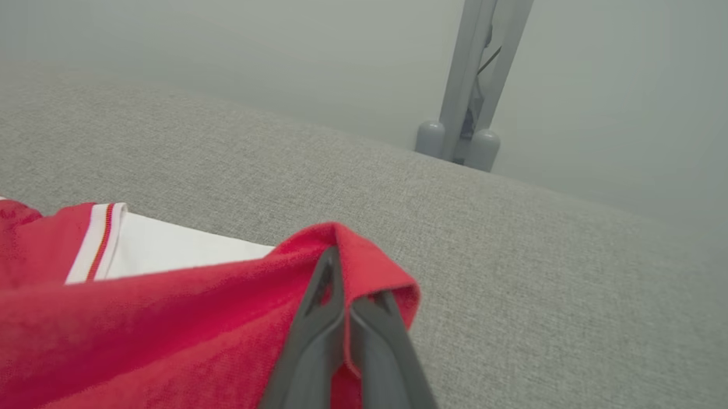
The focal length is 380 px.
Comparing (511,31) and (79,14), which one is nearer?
(511,31)

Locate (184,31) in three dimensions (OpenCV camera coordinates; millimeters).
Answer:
(-289, -280, 614)

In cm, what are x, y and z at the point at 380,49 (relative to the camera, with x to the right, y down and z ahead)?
(2.1, -20.8, 52.7)

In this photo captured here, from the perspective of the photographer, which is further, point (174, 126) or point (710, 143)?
point (710, 143)

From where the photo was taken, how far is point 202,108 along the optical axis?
0.315 meters

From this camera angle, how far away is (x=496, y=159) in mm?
581

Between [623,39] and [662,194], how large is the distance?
0.716ft

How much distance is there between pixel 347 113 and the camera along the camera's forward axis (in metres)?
0.608

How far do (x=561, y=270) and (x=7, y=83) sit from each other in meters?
0.456

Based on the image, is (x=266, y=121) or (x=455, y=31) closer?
(x=266, y=121)

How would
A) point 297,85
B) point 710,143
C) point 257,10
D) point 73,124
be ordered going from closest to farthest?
point 73,124 → point 710,143 → point 257,10 → point 297,85

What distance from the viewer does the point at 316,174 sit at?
24.9cm

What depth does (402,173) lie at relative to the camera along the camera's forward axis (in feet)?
0.868

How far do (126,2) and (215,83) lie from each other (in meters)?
0.187

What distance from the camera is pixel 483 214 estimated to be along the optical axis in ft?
0.775

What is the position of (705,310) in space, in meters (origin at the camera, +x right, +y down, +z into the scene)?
(0.174, 0.054, 0.197)

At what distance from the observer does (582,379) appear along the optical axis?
0.159m

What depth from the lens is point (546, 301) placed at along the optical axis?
189mm

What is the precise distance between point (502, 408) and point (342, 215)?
0.122 metres

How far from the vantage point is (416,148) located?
60.5cm

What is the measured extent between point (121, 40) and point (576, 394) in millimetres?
822

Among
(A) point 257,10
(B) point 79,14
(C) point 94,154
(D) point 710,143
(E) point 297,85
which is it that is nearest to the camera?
(C) point 94,154

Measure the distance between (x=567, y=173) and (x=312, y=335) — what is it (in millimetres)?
566
